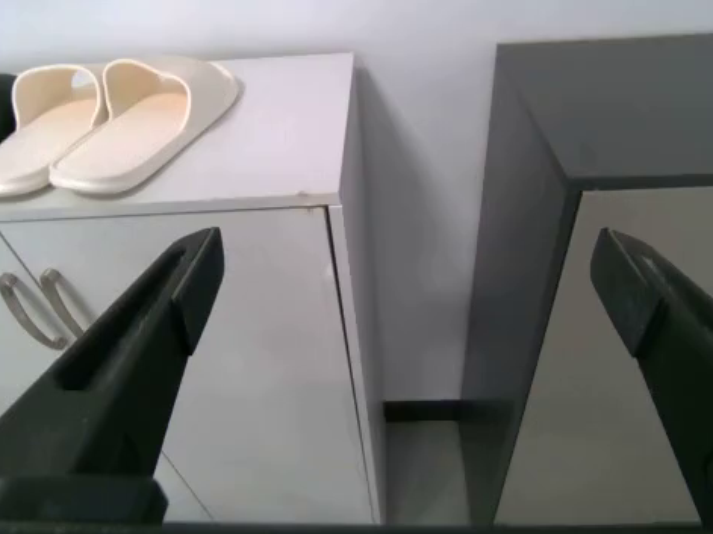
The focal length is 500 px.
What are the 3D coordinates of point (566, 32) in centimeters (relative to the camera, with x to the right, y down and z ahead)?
(27.1, -30.3, 61.4)

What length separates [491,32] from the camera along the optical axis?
2.019ft

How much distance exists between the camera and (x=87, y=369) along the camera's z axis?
0.082 metres

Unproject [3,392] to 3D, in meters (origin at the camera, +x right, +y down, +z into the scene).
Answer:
(-0.490, 0.175, 0.695)

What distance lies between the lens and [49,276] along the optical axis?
48.5 cm

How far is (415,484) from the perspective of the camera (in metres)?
1.029

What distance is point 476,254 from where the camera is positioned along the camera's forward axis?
82.5 cm

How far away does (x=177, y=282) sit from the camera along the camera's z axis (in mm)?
103

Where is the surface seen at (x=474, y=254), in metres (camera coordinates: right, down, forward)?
(0.216, -0.023, 0.886)

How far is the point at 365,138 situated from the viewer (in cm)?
71.4

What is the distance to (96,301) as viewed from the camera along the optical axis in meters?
0.523

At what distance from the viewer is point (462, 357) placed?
1093 mm
